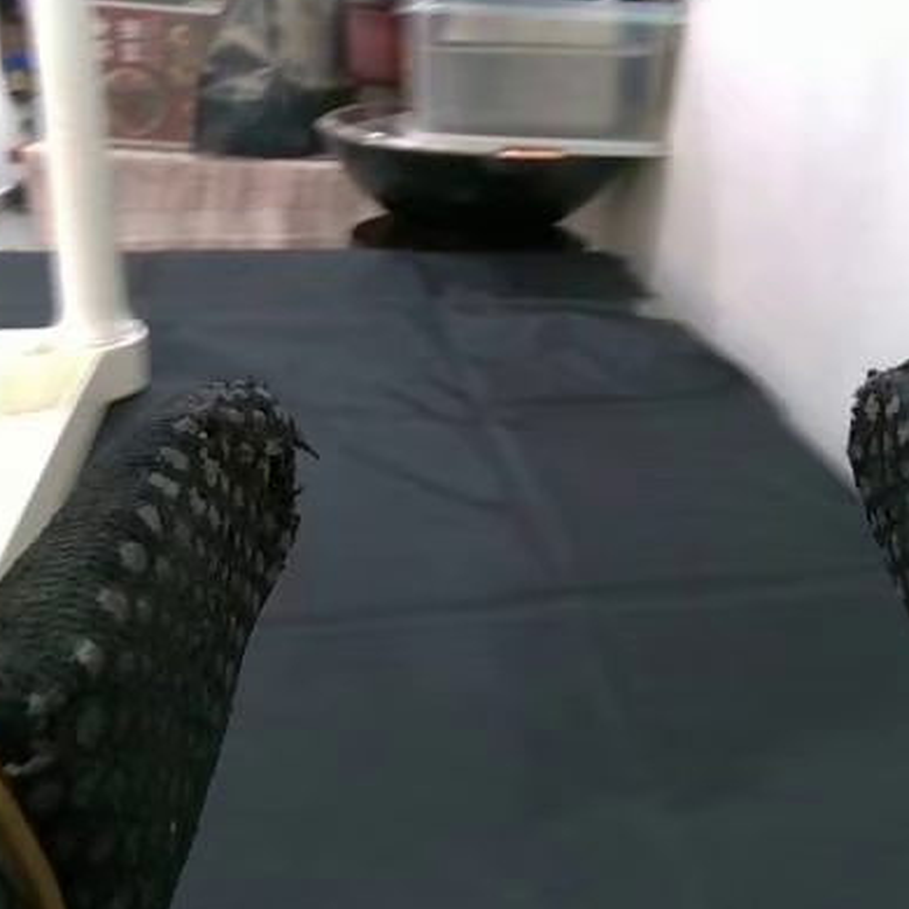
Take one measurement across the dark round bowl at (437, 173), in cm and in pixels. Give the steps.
Physical size: about 27.2 cm
Edges: (333, 152), (584, 204)
Apparent size = sqrt((584 - 333)^2 + (204 - 152)^2) = 256 px
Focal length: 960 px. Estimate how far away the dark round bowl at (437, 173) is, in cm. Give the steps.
Depth = focal length * physical size / apparent size = 960 * 27.2 / 256 = 102.0 cm
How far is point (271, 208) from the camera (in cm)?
127.0
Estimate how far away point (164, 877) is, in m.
0.070
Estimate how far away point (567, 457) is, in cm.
55.0
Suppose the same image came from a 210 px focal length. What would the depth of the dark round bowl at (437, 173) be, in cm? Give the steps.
Depth = focal length * physical size / apparent size = 210 * 27.2 / 256 = 22.3 cm
